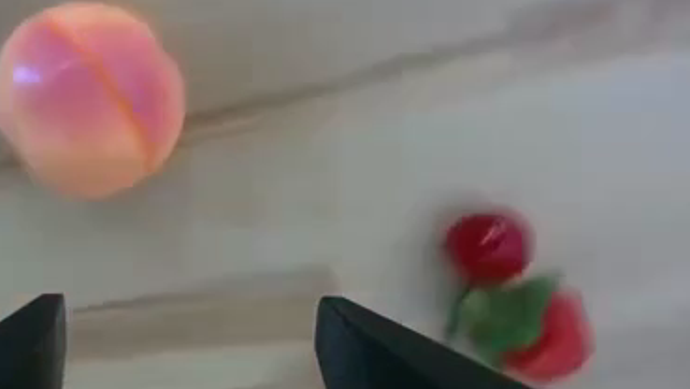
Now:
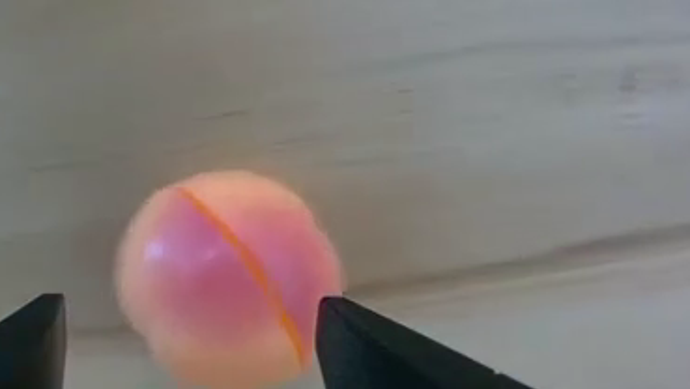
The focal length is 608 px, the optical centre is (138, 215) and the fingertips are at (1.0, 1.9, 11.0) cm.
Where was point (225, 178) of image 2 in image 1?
[77, 12]
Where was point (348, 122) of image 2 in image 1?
out of view
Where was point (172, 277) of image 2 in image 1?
[37, 98]
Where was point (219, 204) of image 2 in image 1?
[72, 33]
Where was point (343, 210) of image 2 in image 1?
[186, 37]
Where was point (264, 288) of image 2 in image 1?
[118, 105]
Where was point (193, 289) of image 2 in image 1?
[56, 108]
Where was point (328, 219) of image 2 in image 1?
[172, 44]
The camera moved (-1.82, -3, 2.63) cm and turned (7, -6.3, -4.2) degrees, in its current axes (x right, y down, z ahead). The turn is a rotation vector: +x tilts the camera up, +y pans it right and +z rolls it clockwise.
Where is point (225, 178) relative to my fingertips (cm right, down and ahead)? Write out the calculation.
In image 1: (77, 12)
Lens distortion: small
Corrected for the turn = (77, 12) rotated by (-7, 6.3, 4.2) degrees = (157, 91)
Parallax in y = 91 - 178 = -87 px
Pixels from centre = 91 - 215 = -124 px
Depth = (focal length * move down - pixels from centre * move ahead) / parallax = (608 * (-3) - (-124) * 2.63) / (-87) = (-1824 - (-326.12)) / (-87) = -1497.88 / (-87) = 17.2 cm
Right of the camera = (x - centre x) * depth / focal length = (225 - 138) * 17.2 / 608 = 2.5 cm
Down from the camera = (y - centre y) * depth / focal length = (178 - 215) * 17.2 / 608 = -1.0 cm
From the fingertips = (right, down, depth) - fingertips = (2.5, -1.0, 17.2) - (1.0, 1.9, 11.0) = (1.5, -2.9, 6.2) cm
Is that point where the fingertips would close? no
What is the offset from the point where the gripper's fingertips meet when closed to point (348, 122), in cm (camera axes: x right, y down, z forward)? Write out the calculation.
In image 1: out of view, so can't triangulate
Estimated depth: about 17.1 cm
Right of the camera = (x - centre x) * depth / focal length = (348 - 138) * 17.1 / 608 = 5.9 cm
Down from the camera = (y - centre y) * depth / focal length = (122 - 215) * 17.1 / 608 = -2.6 cm
From the fingertips = (right, down, depth) - fingertips = (5.9, -2.6, 17.1) - (1.0, 1.9, 11.0) = (4.9, -4.5, 6.1) cm
Is that point where the fingertips would close? no
